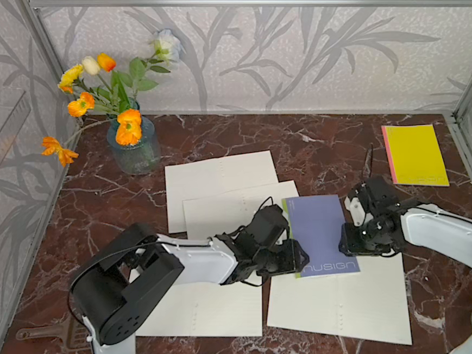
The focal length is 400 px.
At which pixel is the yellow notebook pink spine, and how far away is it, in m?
(416, 157), 1.119 m
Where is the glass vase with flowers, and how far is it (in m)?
(102, 93), 0.959 m
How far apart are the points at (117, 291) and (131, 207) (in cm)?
56.1
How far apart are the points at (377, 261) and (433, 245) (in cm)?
32.4
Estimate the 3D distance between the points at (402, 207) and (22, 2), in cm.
95.5
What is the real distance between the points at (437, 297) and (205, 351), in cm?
51.3
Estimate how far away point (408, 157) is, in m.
1.121
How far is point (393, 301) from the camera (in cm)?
86.5
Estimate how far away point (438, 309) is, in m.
0.864
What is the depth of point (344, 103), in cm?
125.2
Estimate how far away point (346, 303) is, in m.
0.866
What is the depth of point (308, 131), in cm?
119.8
